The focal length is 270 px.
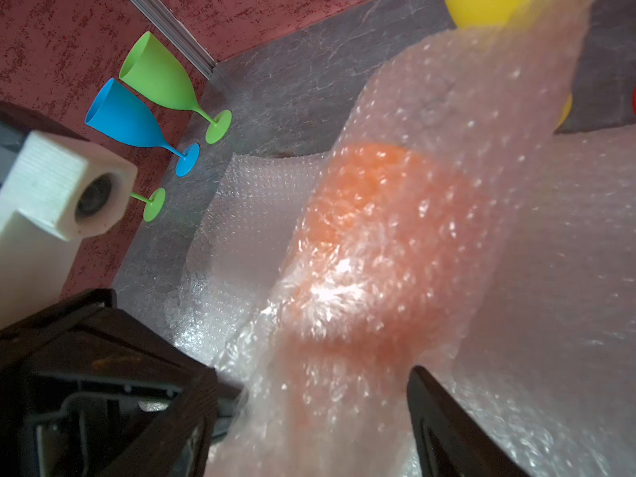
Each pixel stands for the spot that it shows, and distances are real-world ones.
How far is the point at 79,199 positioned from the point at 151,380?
70mm

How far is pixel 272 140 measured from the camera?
419 mm

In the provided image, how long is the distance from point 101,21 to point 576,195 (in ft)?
2.67

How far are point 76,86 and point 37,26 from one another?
0.10 meters

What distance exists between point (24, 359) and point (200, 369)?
6.0cm

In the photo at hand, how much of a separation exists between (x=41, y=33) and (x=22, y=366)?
67.9cm

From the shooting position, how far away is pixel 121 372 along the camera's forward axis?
0.10m

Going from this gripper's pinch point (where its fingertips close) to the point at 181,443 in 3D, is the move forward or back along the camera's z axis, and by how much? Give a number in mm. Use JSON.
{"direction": "back", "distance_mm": 27}

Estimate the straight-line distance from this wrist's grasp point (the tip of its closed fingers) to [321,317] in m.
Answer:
0.03

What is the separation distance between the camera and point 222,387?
4.58 inches

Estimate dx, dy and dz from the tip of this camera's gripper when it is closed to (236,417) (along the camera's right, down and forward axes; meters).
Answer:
(-0.032, 0.023, 0.019)

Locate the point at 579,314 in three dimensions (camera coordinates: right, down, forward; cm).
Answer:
(14.6, 4.0, 15.6)

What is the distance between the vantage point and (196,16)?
0.59 metres

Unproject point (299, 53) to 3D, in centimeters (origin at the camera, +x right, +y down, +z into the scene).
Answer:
(-3.4, -30.7, 46.8)

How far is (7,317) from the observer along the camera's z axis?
0.10m

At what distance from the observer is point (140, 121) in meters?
0.45

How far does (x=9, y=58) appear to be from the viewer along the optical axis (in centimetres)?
43.8

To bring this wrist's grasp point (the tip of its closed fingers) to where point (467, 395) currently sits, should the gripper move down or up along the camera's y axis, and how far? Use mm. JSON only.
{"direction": "down", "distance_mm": 41}

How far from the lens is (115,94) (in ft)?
1.34

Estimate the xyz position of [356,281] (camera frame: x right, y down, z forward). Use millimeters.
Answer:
(16, 17, 118)

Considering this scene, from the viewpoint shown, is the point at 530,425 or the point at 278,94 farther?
the point at 278,94

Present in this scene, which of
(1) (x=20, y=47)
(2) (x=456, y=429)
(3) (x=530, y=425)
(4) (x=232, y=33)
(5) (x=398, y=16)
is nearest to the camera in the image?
(2) (x=456, y=429)

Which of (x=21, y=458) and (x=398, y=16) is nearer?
(x=21, y=458)

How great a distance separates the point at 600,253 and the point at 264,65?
0.56 meters

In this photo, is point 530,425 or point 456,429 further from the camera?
point 530,425

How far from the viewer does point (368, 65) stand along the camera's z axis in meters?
0.36

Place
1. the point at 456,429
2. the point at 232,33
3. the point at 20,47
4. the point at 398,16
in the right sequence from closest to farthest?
1. the point at 456,429
2. the point at 398,16
3. the point at 20,47
4. the point at 232,33
